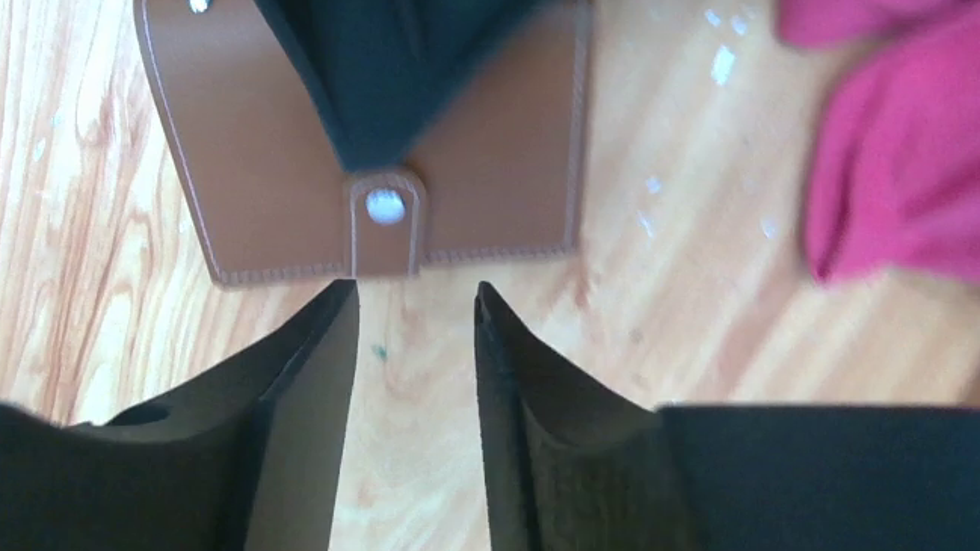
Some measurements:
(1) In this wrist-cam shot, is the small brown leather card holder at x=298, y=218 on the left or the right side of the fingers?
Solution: Left
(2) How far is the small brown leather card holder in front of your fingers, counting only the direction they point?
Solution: 2.7cm
